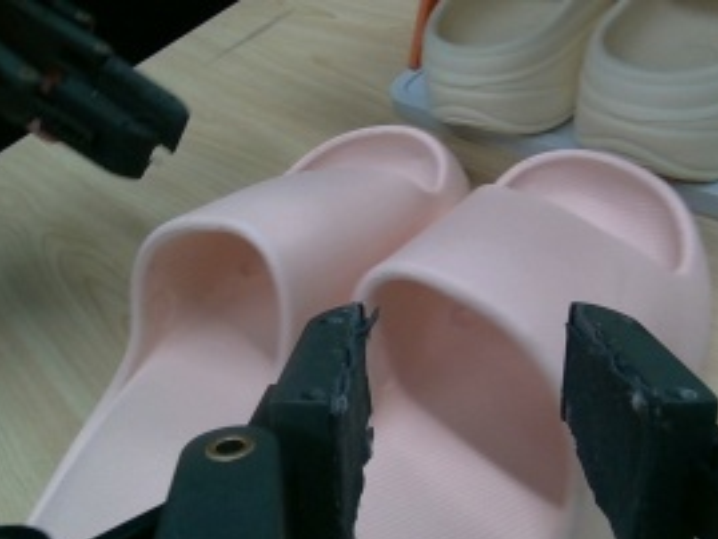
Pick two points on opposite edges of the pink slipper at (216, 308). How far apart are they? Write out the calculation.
True size ≈ 21.8 cm
Edge pixels: (48, 484), (393, 126)
Size in pixels = √((393 - 48)² + (484 - 126)²) = 497 px
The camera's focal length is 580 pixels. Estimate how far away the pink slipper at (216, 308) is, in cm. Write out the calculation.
Depth = focal length × true size / size in pixels = 580 × 21.8 / 497 = 25.4 cm
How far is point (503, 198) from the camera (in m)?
0.200
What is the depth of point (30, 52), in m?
0.247
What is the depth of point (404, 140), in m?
0.275
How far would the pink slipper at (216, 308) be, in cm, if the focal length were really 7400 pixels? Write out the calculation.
Depth = focal length × true size / size in pixels = 7400 × 21.8 / 497 = 324.6 cm
